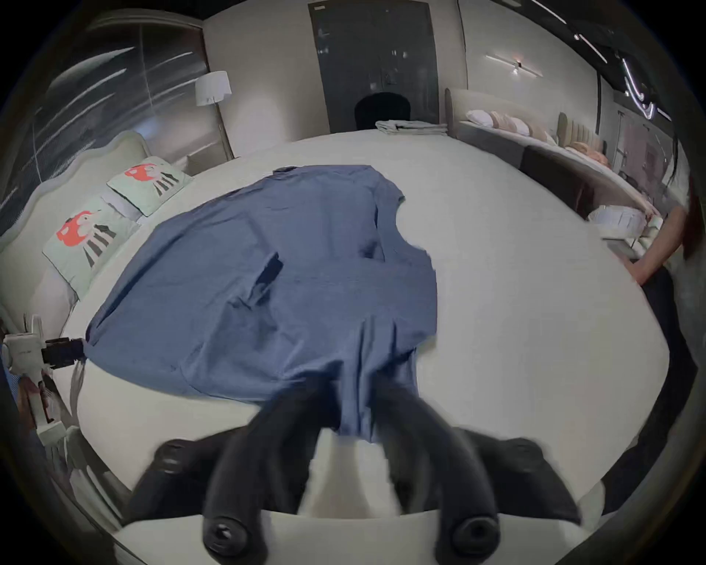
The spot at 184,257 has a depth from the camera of 276 mm.
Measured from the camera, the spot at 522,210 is 269 mm away.
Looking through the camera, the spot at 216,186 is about 583 mm away.
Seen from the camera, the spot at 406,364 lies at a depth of 128 mm.
